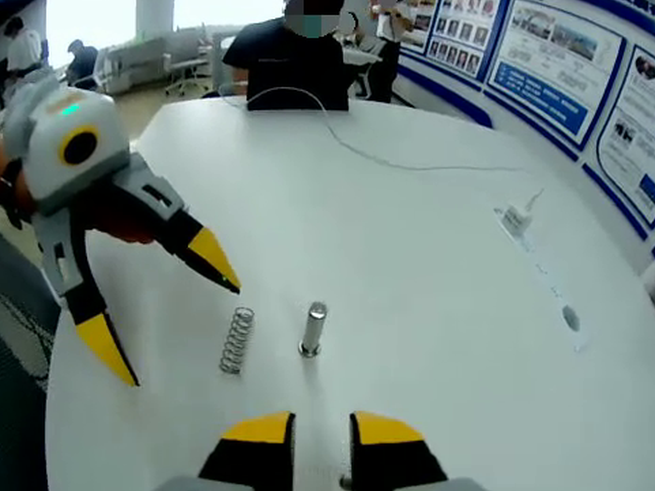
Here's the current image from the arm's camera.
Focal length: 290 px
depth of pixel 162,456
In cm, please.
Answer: 13.1 centimeters
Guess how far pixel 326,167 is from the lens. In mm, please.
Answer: 408 millimeters
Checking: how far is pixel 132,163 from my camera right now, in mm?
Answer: 169 millimeters
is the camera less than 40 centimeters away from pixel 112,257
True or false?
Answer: True
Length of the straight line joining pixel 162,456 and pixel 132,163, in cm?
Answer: 20.9 centimeters
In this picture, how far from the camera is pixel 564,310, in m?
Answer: 0.289 meters
